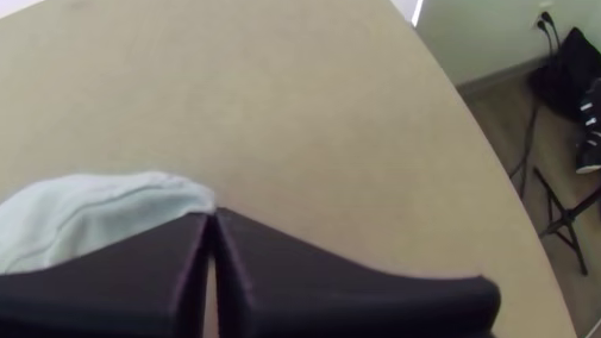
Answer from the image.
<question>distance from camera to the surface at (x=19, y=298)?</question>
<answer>approximately 35 mm</answer>
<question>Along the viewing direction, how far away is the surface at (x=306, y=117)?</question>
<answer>approximately 314 mm</answer>
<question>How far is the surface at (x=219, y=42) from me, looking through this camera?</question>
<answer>approximately 350 mm</answer>
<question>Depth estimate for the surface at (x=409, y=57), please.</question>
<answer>approximately 342 mm</answer>
